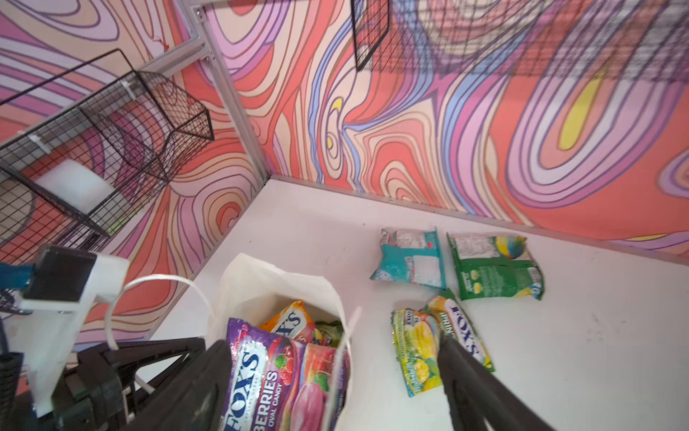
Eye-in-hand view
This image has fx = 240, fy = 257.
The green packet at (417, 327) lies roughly 37.5 centimeters from the fingertips.
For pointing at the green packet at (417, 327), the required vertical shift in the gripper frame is down.
